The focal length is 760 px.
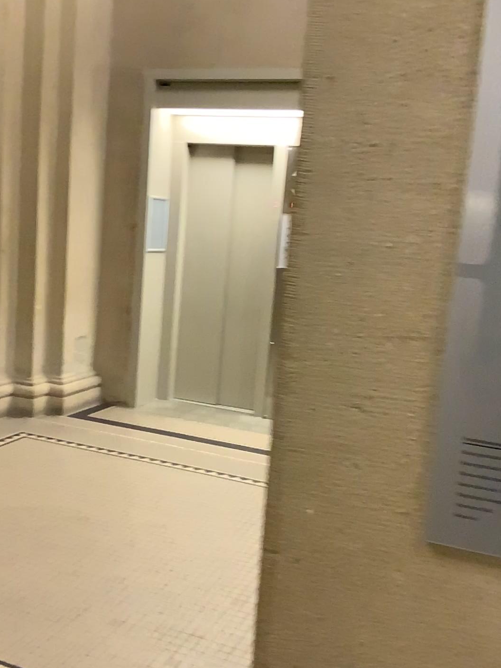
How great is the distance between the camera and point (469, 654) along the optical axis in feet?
3.04

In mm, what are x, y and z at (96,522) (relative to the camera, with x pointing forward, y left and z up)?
(3791, 778, -950)

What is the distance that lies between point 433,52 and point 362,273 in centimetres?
26

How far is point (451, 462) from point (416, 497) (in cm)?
6

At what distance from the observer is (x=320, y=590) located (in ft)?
3.23

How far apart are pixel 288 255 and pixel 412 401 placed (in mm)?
232

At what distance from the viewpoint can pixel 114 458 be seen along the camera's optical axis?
4.82 meters

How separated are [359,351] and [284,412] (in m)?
0.12

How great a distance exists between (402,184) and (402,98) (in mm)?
97

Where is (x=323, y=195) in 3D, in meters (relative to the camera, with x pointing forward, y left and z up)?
(0.92, -0.09, 0.17)

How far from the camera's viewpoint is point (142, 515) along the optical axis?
3.94 meters

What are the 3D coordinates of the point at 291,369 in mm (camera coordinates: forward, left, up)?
(961, -52, -45)

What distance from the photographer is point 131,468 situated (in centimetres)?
465

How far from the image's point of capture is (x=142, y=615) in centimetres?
294

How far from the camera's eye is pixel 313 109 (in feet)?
3.02

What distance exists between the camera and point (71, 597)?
3030 millimetres

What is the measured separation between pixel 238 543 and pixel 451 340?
2974 millimetres

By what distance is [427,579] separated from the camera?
3.06 ft
